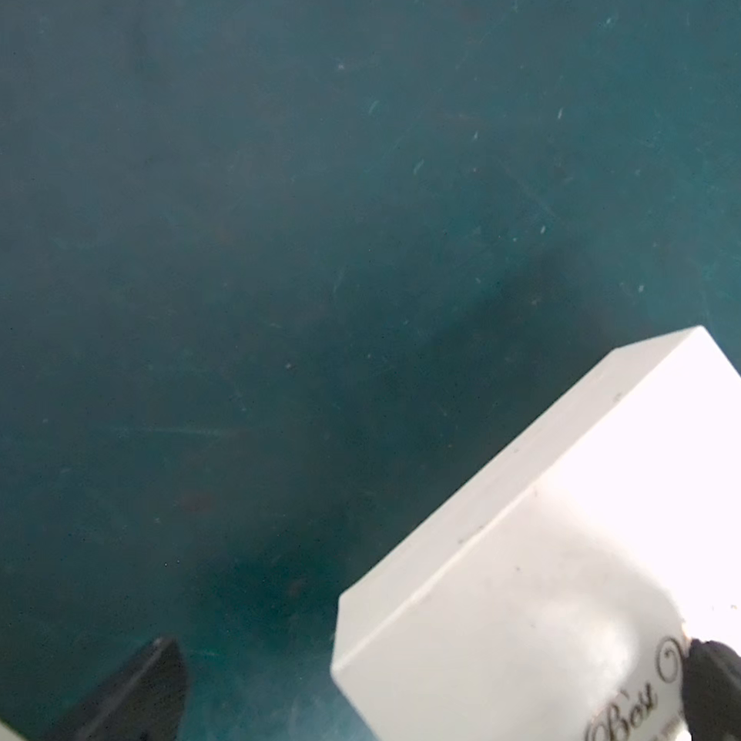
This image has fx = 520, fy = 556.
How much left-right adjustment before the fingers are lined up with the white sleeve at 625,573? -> right: 0.033 m
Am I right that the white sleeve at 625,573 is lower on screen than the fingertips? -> no
